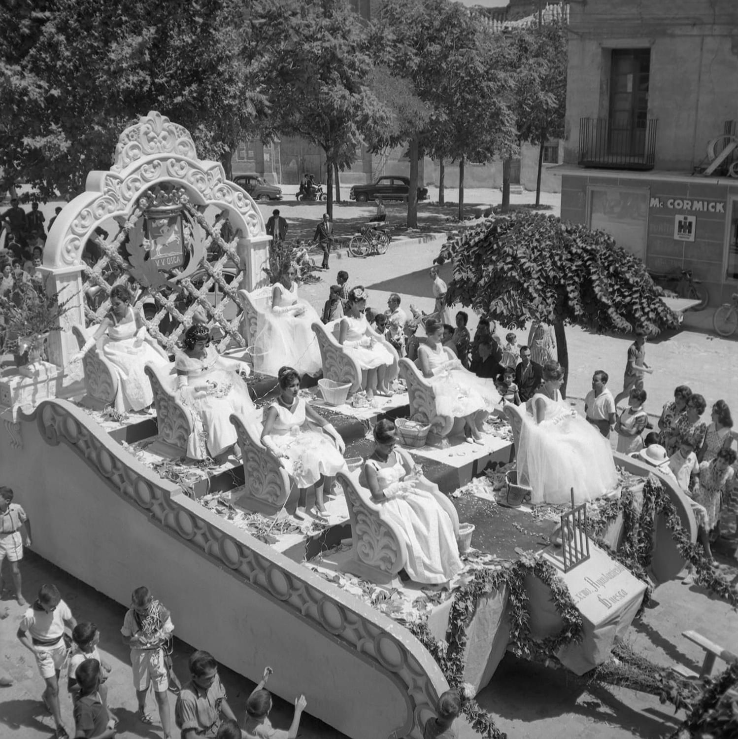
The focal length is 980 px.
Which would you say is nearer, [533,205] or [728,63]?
[728,63]

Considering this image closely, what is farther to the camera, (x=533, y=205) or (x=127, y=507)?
(x=533, y=205)

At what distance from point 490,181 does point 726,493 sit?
44.8m

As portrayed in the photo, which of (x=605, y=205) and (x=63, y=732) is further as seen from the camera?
(x=605, y=205)

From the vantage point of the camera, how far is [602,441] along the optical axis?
10641 mm

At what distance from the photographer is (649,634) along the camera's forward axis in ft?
33.7

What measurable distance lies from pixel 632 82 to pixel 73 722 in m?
20.8

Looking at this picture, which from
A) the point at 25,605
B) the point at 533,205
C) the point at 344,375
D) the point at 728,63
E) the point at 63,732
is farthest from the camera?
the point at 533,205

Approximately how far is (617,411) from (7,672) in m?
9.34

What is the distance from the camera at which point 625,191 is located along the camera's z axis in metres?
24.5

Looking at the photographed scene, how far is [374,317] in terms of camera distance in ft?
54.5

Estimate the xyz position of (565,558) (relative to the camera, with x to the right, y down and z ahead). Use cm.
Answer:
(186, 179, 926)

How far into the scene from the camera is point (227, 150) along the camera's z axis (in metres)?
25.5

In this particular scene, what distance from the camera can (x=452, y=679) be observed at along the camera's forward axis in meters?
8.47

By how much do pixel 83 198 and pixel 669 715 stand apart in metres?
9.24

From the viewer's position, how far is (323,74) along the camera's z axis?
28.6 m

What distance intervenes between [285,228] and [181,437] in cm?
1520

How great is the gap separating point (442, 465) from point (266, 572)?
2.90 m

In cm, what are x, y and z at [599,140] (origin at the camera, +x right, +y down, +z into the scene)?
(585, -580, 2483)

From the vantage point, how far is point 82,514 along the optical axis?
10922 millimetres

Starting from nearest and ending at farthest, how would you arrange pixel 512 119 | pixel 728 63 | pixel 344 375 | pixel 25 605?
pixel 25 605 → pixel 344 375 → pixel 728 63 → pixel 512 119

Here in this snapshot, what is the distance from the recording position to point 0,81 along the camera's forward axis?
68.0 feet

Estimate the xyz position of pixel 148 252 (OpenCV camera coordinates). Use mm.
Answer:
(-3121, -1653, 13859)
